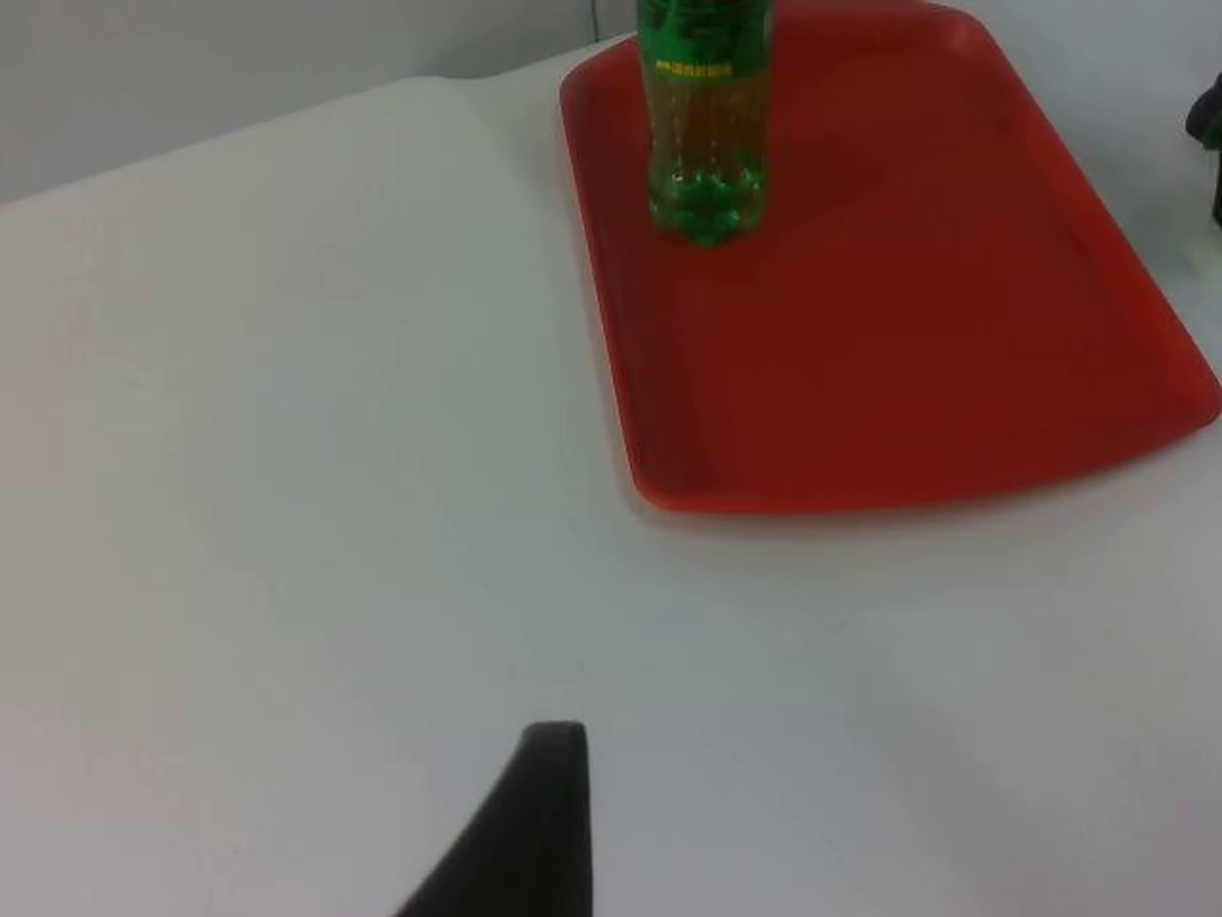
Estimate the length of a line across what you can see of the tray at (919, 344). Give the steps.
Actual size ≈ 25.7 cm
Opposite edges: (600, 304), (1102, 205)
Apparent size = sqrt((1102 - 600)^2 + (304 - 205)^2) = 512 px
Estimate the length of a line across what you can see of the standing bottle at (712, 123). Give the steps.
Actual size ≈ 5.7 cm
Opposite edges: (650, 123), (766, 123)
Apparent size = 766 - 650 = 116 px
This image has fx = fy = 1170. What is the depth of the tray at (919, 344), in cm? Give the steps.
Depth = focal length * actual size / apparent size = 1170 * 25.7 / 512 = 58.7 cm
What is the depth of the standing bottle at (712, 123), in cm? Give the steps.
Depth = focal length * actual size / apparent size = 1170 * 5.7 / 116 = 57.5 cm
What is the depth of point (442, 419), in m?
0.548
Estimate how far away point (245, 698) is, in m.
0.460
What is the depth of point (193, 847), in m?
0.422
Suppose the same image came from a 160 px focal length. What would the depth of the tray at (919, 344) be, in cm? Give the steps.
Depth = focal length * actual size / apparent size = 160 * 25.7 / 512 = 8.0 cm
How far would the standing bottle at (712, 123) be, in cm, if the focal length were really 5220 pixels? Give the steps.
Depth = focal length * actual size / apparent size = 5220 * 5.7 / 116 = 256.5 cm
